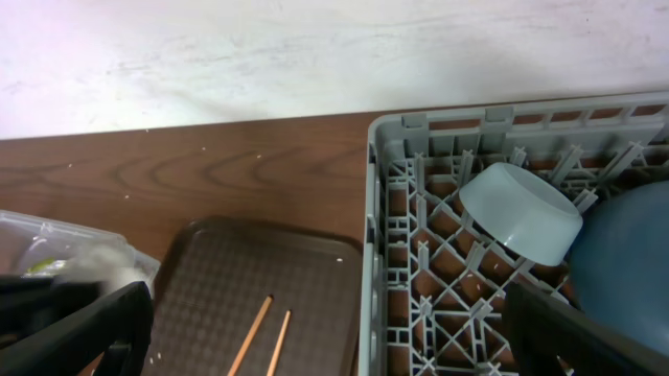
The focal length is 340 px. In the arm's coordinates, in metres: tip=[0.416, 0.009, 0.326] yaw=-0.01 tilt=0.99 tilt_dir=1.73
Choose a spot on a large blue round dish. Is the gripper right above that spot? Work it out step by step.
Large blue round dish: pixel (619, 261)
Spot straight below the gripper: (407, 367)
Gap right in the picture ~ 0.195 m
Gap up in the picture ~ 0.078 m
Picture right, in the arm's axes = (cos(yaw), sin(yaw)) = (cos(-0.01), sin(-0.01)) = (1.000, -0.010)
Picture up, in the arm's axes = (-sin(yaw), cos(yaw)) = (0.010, 1.000)
Move = gap right * picture right + gap up * picture up = 0.195 * (1.000, -0.010) + 0.078 * (0.010, 1.000) = (0.196, 0.076) m
New position = tip + move = (0.416, 0.009) + (0.196, 0.076) = (0.612, 0.085) m
Length of the move = sqrt(0.196**2 + 0.076**2) = 0.210 m
Lined up (within 0.02 m)? 0.210 >= 0.02, so no
